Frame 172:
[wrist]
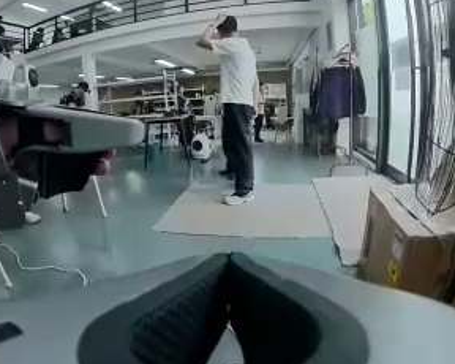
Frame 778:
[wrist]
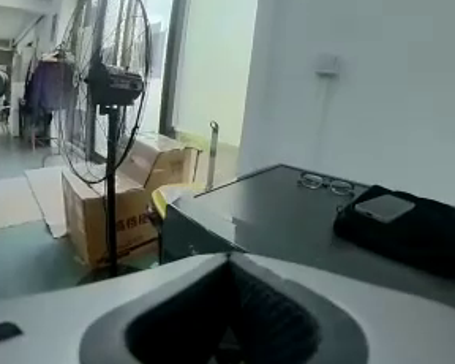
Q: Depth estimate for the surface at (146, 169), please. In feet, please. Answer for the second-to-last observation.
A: The depth at the surface at (146, 169) is 10.9 ft.
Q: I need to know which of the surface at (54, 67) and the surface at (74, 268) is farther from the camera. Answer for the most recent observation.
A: Of the two, the surface at (54, 67) and the surface at (74, 268), the farther is the surface at (54, 67).
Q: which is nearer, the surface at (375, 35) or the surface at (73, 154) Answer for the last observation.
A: In the depth comparison of the surface at (375, 35) and the surface at (73, 154), the closer one is the surface at (375, 35).
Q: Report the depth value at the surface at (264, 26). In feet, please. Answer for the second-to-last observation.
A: The distance between the lens and the surface at (264, 26) is 12.4 ft.
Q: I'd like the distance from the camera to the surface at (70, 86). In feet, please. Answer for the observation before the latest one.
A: The distance between the lens and the surface at (70, 86) is 18.8 ft.
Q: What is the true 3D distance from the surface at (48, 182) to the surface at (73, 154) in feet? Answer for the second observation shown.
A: A straight line from the surface at (48, 182) to the surface at (73, 154) would be 3.5 ft long.
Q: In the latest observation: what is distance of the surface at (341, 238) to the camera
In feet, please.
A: The distance between the lens and the surface at (341, 238) is 1.2 ft.
